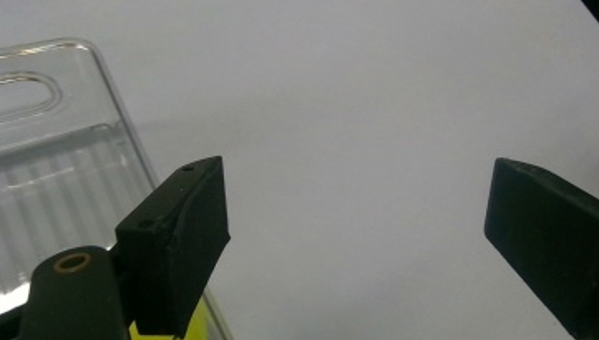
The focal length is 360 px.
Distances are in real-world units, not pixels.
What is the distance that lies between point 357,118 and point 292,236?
11.0 centimetres

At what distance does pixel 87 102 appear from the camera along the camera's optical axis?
22.5 cm

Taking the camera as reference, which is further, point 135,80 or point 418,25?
point 418,25

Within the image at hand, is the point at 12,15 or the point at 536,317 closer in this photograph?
the point at 12,15

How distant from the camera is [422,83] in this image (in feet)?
1.047

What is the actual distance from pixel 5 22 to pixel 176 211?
0.256 metres

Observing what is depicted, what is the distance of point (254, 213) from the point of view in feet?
0.777

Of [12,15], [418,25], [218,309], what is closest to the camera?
[218,309]

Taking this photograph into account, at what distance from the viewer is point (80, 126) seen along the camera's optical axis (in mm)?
222

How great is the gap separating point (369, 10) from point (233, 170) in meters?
0.204

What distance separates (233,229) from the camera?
23.0cm

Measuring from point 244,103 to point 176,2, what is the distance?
0.318 feet

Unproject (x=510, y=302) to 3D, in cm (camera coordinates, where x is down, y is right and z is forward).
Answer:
(10.1, 16.1, 26.3)

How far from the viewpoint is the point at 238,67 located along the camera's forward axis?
27.3 cm

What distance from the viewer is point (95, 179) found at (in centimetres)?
21.6

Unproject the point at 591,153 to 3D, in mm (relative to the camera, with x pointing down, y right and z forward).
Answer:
(-17, 302, 352)

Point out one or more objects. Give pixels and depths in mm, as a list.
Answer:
- tray [43, 166]: 211 mm

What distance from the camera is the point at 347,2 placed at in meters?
0.328
